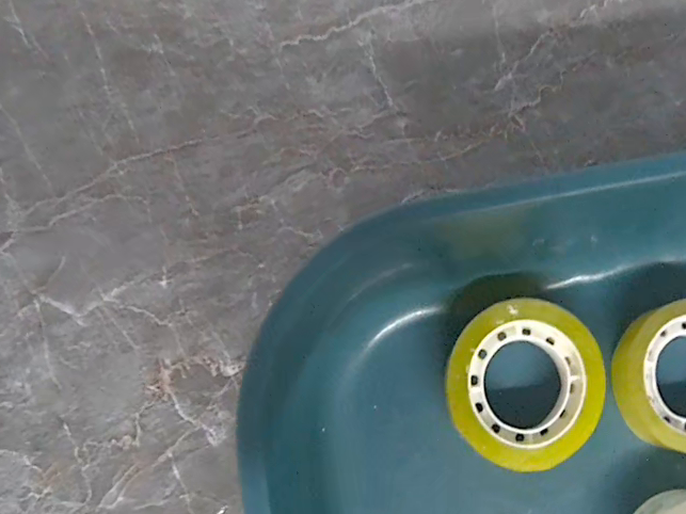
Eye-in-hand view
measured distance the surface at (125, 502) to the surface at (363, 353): 82 millimeters
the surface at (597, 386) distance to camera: 205 millimeters
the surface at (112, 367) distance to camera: 235 millimeters
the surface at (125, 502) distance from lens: 227 millimeters
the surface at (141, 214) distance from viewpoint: 242 millimeters
